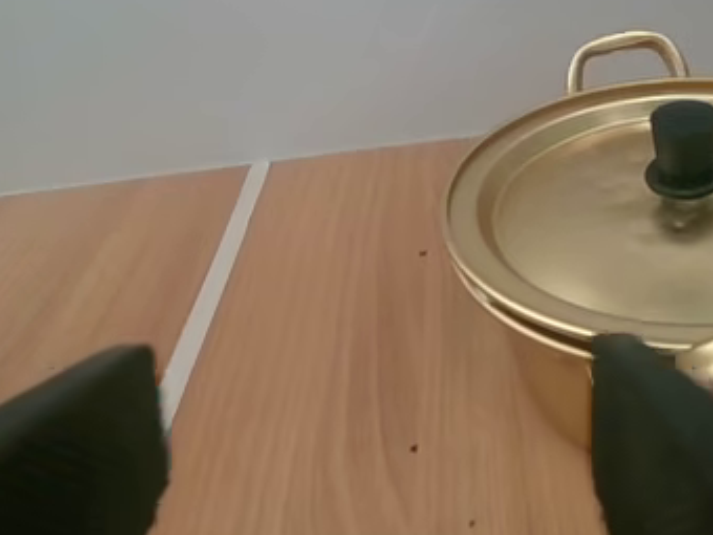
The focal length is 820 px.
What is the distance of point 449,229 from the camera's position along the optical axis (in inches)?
10.98

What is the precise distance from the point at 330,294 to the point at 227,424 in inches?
3.30

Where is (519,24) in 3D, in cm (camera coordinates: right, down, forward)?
(9.0, -13.6, 44.0)

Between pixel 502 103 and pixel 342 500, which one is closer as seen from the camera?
pixel 342 500

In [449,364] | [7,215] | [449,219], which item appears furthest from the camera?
[7,215]

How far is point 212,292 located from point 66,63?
0.586 ft

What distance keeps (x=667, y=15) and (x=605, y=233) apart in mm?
230

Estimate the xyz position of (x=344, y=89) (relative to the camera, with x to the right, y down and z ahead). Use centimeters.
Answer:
(-0.6, -10.5, 47.8)

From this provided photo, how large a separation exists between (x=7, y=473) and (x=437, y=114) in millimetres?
411

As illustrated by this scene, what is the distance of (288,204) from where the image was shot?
0.473 m

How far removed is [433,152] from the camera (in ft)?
1.592

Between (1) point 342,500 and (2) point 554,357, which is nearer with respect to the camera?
(2) point 554,357

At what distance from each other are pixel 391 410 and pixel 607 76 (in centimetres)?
24.7

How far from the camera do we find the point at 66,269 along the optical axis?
18.50 inches

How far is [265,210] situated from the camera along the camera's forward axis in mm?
474

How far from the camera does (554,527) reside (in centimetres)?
26.1

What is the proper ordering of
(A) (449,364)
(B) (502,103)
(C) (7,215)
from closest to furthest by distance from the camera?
(A) (449,364), (B) (502,103), (C) (7,215)

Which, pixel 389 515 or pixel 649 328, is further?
pixel 389 515

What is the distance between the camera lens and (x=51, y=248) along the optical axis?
0.492 m

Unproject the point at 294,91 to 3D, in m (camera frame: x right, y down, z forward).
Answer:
(-0.036, -0.104, 0.484)

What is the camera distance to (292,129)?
0.501 m

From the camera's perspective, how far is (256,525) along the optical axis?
294 millimetres

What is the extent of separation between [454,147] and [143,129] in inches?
7.49
